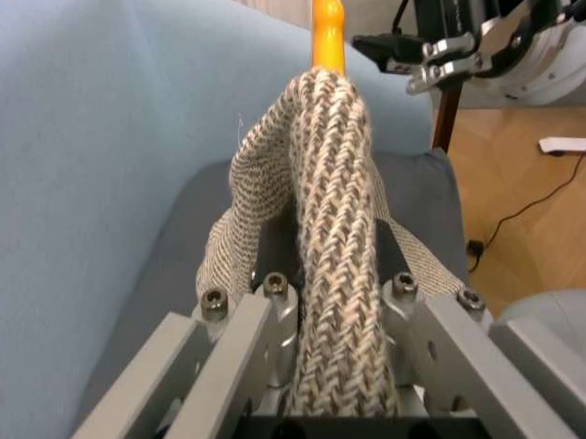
Please determine whether the spot at <118, 58> is closer to the camera than the spot at <385, 60>. Write 1 for yes and 0 for no.
0

More than 80 centimetres between the camera and the spot at <32, 80>? Write 1 for yes and 0 for no.
0

does the spot at <197, 57> sit closer to the lens than the spot at <83, 185> does
Write 1 for yes and 0 for no.
0

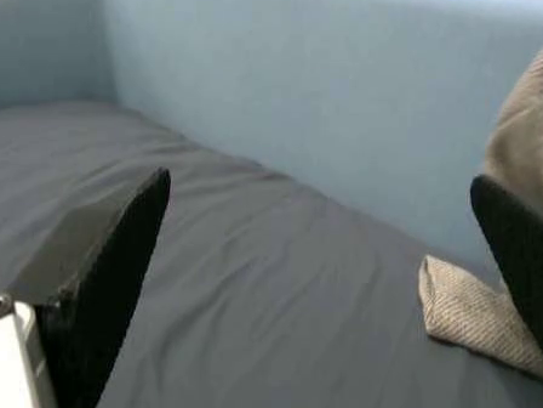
Please determine whether the spot at <57, 207> is closer to the camera than the spot at <417, 132>. Write 1 for yes and 0 for no.
1

More than 30 centimetres between the camera and the spot at <309, 386>? Write 1 for yes and 0 for no.
1

does the spot at <233, 180> sit closer to the lens than the spot at <372, 244> does
Write 1 for yes and 0 for no.
0

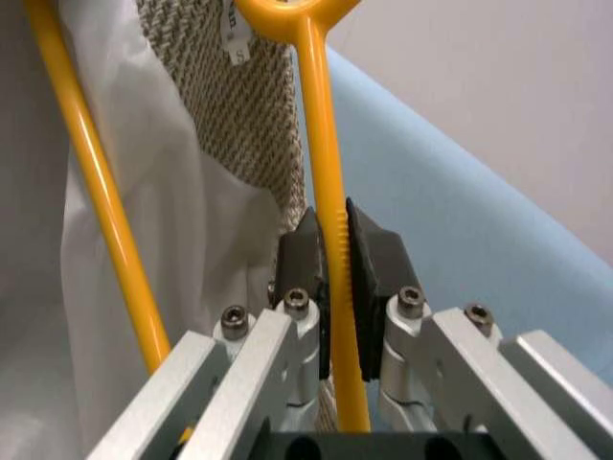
Please determine whether the spot at <514, 290> is closer to the camera than the spot at <530, 138>. Write 1 for yes and 0 for no.
1

More than 100 centimetres between the camera and the spot at <445, 26>? Write 1 for yes and 0 for no.
0

does the spot at <590, 70> sit closer to the lens than the spot at <177, 43> does
Write 1 for yes and 0 for no.
0

